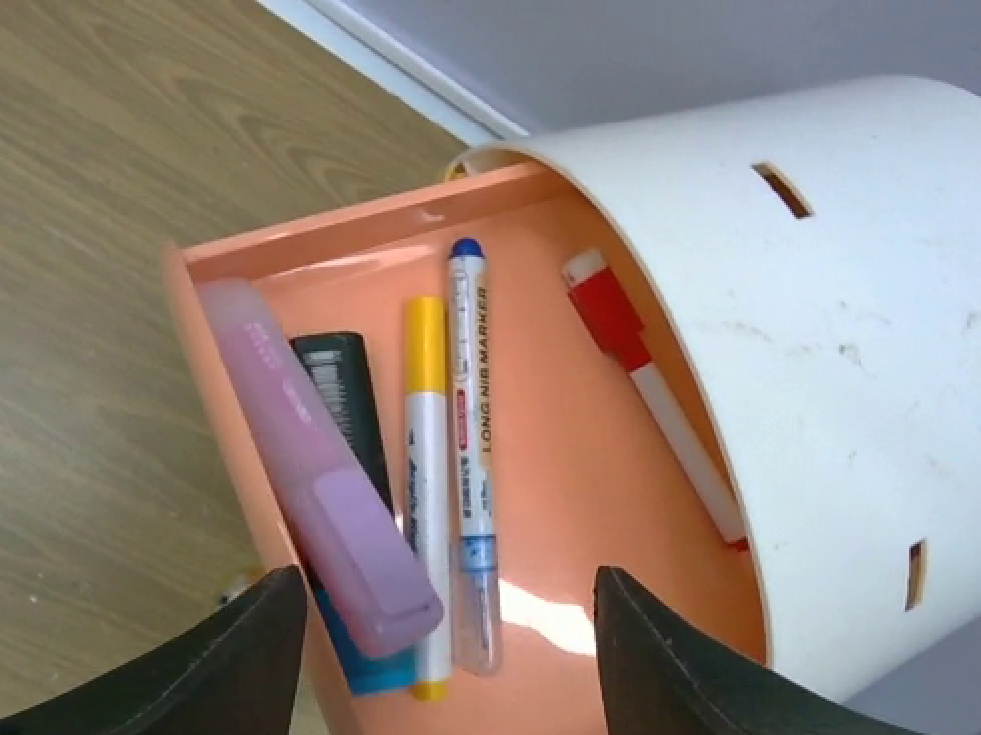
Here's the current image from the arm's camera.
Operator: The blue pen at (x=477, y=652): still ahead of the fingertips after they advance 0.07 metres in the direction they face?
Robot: nope
